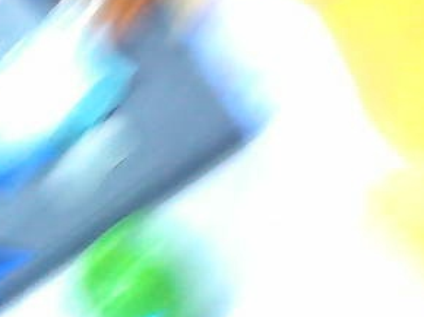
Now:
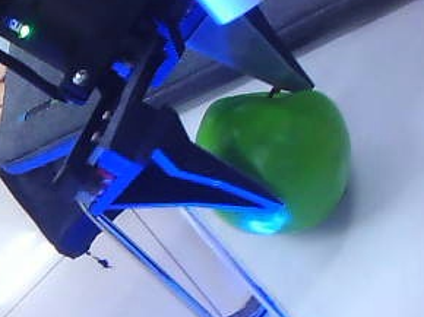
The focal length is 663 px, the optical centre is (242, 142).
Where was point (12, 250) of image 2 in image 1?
out of view
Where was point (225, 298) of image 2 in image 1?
out of view
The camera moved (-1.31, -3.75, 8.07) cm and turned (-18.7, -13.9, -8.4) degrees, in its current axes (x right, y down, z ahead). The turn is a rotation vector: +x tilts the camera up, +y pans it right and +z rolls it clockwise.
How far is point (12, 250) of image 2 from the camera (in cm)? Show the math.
Match in image 1: out of view, so can't triangulate
Estimated depth ≈ 182.0 cm
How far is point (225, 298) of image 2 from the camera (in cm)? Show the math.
Match in image 1: out of view, so can't triangulate
Estimated depth ≈ 136.8 cm
